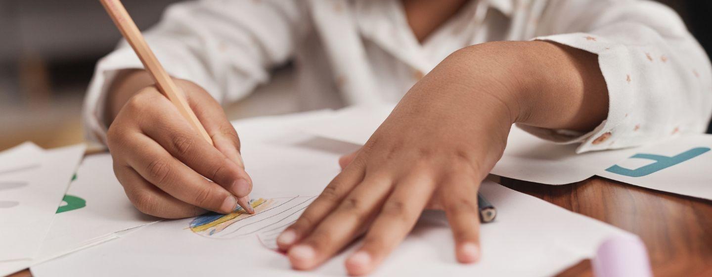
The shirt cuff seen at <616, 95> has a width of 71 millimetres.
The depth of the shirt cuff seen at <616, 95> is 432 millimetres.
